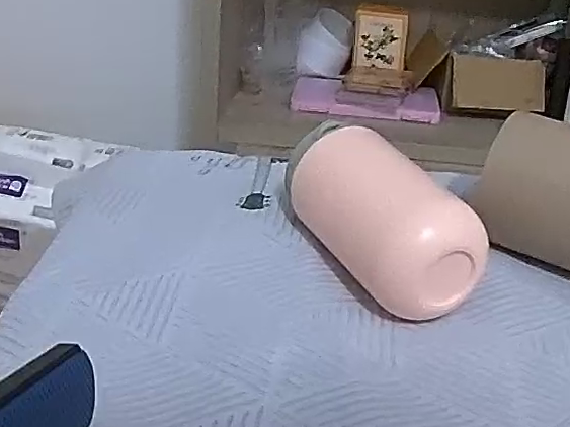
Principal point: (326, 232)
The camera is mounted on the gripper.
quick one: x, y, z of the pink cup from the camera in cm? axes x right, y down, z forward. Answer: (3.6, 2.9, 32.7)
